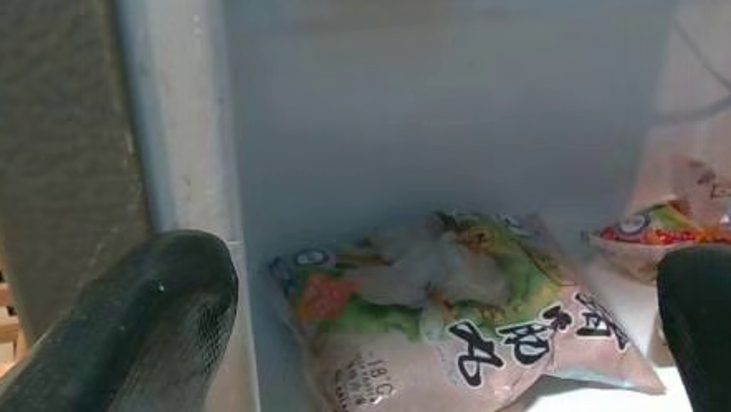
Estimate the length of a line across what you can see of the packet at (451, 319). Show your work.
True span ≈ 13.4 cm
Edges: (303, 347), (590, 294)
Span in pixels = sqrt((590 - 303)^2 + (347 - 294)^2) = 292 px
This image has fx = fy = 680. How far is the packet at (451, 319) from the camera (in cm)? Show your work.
Distance = focal length * true span / span in pixels = 680 * 13.4 / 292 = 31.2 cm
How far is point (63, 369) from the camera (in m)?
0.06
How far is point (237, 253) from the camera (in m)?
0.11
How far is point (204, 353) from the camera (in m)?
0.09
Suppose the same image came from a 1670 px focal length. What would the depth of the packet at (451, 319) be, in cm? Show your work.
Distance = focal length * true span / span in pixels = 1670 * 13.4 / 292 = 76.6 cm
